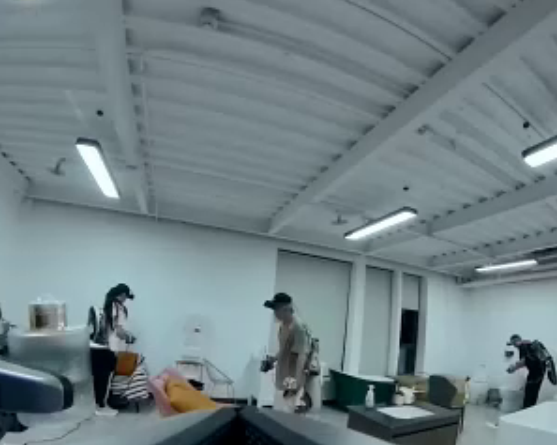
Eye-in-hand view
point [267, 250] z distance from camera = 4.8 metres
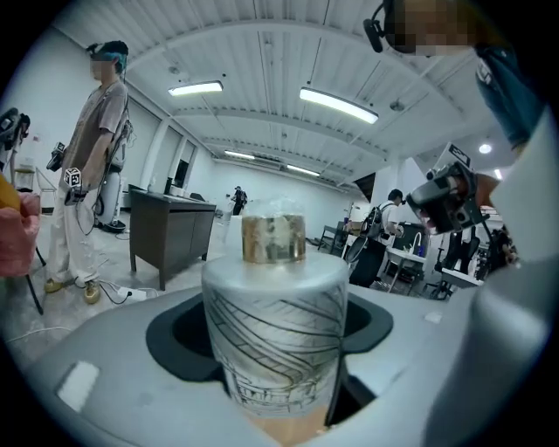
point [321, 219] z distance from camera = 5.3 metres
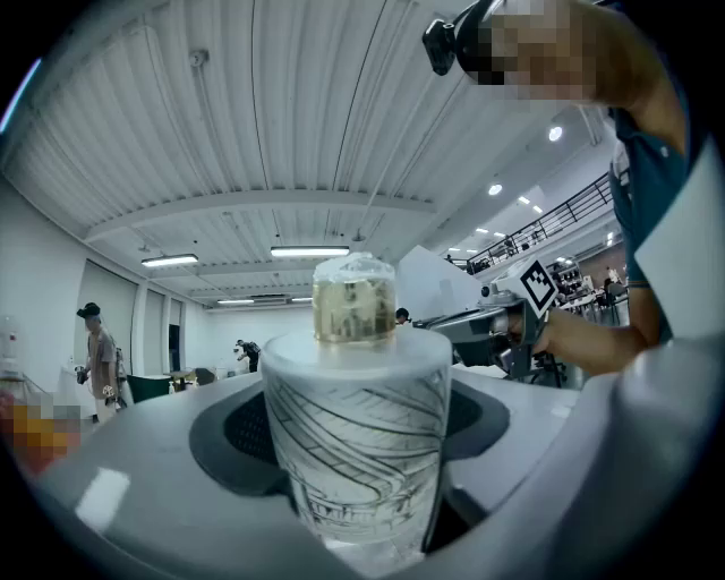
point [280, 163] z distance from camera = 1.4 metres
